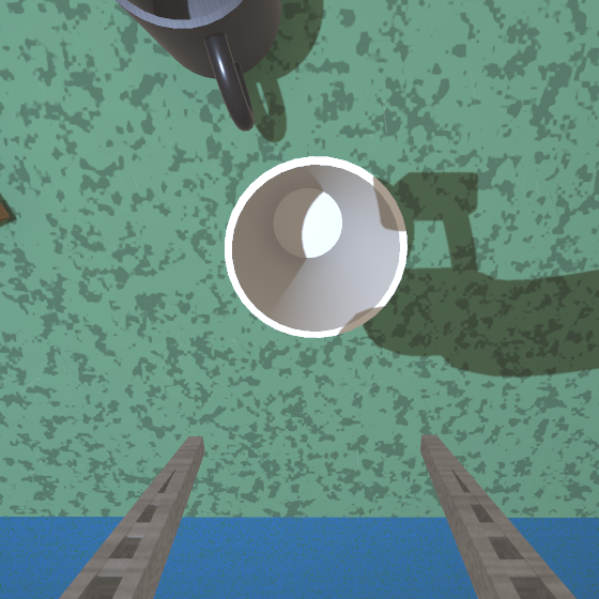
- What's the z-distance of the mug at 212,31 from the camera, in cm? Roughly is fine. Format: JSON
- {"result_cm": 16}
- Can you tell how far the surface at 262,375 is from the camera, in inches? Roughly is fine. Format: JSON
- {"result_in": 12}
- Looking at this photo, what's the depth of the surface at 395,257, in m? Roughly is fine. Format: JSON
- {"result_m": 0.16}
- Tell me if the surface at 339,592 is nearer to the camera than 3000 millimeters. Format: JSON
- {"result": true}
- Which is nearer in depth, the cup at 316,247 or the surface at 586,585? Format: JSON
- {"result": "cup at 316,247"}
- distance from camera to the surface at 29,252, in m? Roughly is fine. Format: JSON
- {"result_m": 0.26}
